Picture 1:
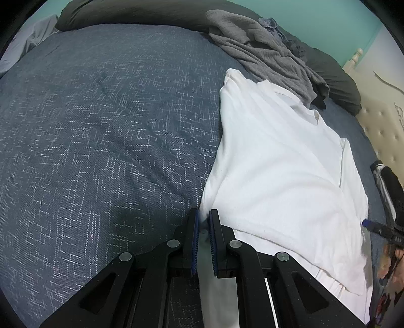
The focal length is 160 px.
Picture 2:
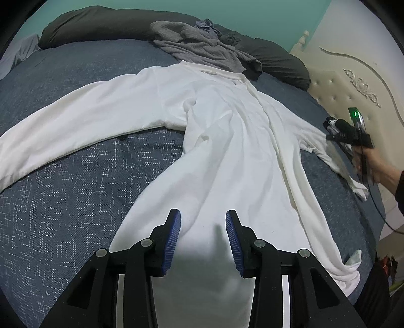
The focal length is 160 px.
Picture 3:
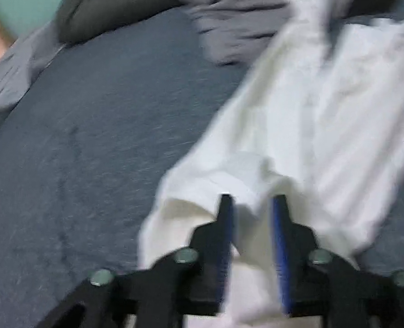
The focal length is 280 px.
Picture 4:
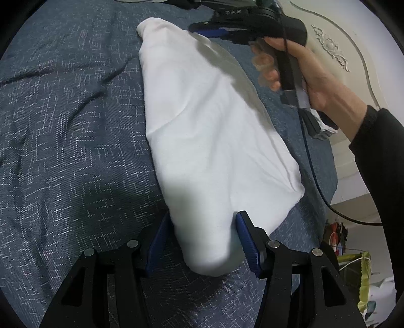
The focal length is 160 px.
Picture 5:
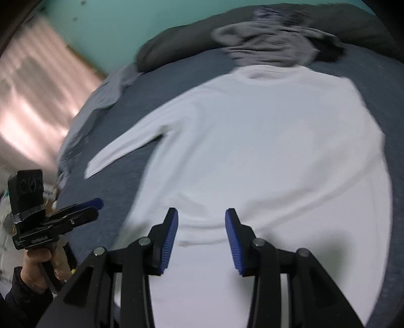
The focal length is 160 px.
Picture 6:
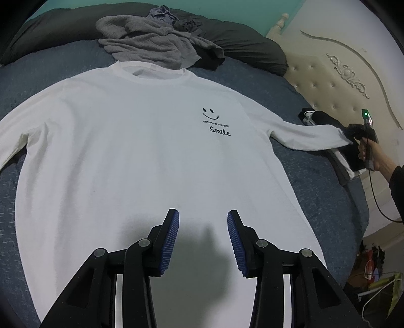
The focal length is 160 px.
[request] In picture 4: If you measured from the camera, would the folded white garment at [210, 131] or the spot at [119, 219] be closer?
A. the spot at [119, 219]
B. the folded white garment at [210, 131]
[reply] A. the spot at [119, 219]
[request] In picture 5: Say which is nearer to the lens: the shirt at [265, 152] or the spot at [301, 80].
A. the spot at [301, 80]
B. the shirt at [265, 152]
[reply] B. the shirt at [265, 152]
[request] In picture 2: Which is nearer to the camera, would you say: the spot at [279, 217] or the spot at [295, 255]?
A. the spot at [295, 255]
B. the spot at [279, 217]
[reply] A. the spot at [295, 255]
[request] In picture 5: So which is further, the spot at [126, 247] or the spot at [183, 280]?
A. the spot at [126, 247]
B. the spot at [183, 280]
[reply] A. the spot at [126, 247]
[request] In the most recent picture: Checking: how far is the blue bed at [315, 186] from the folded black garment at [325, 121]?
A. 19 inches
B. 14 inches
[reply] B. 14 inches
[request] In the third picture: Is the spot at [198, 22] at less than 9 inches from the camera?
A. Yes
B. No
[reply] B. No
